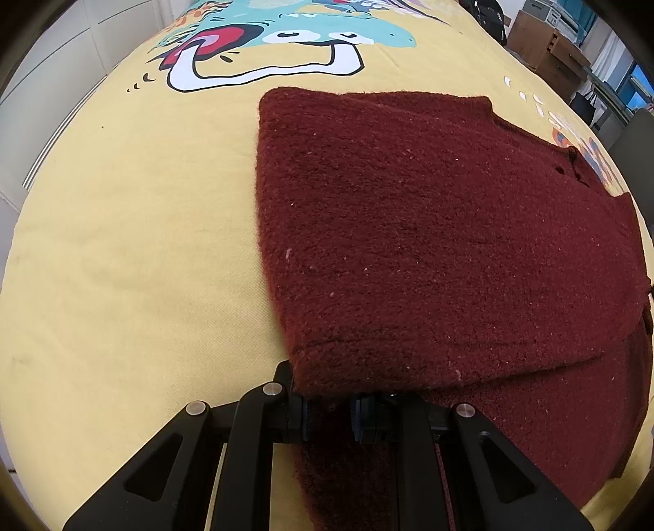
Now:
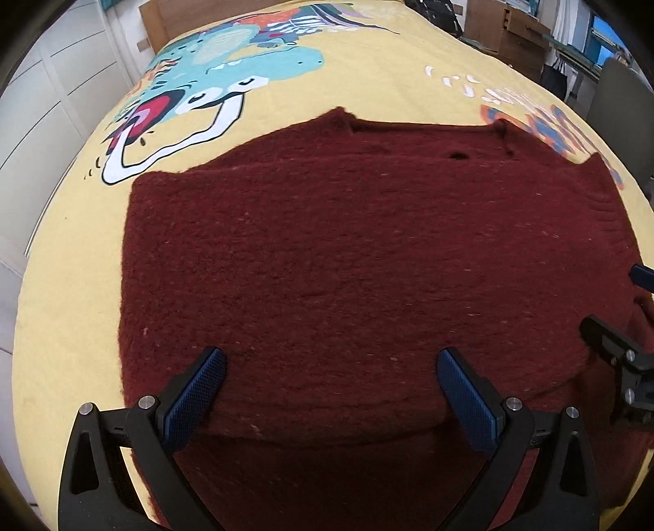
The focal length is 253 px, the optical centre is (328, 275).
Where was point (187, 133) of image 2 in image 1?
[299, 61]
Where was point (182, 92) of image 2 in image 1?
[259, 27]
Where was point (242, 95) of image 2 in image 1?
[352, 45]
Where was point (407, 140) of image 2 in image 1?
[527, 143]
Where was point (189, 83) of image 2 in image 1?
[264, 21]
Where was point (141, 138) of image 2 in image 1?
[221, 56]
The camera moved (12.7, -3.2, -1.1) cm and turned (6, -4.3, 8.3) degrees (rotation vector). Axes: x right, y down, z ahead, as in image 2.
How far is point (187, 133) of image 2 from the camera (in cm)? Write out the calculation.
In image 1: (299, 61)
Lens distortion: too large to triangulate
Estimated depth ≈ 24.0 cm
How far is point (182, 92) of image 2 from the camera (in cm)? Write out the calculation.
In image 1: (259, 27)
Lens distortion: too large to triangulate
Estimated depth ≈ 33.5 cm
